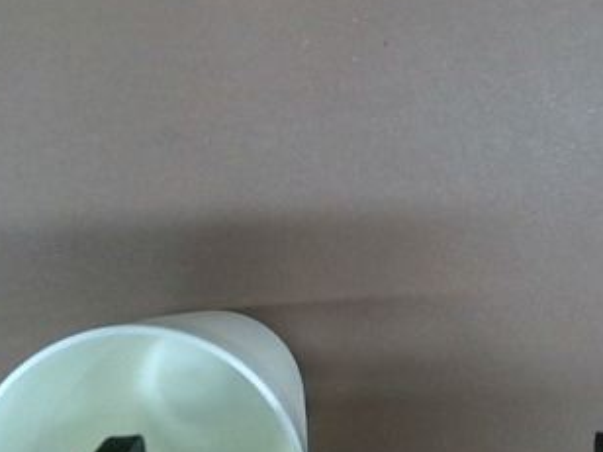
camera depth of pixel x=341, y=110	9.7 inches
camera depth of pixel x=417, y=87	9.5 inches
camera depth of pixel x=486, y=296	9.5 inches
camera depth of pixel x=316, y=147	9.8 inches
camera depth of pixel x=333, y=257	9.8 inches
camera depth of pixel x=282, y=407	6.9 inches
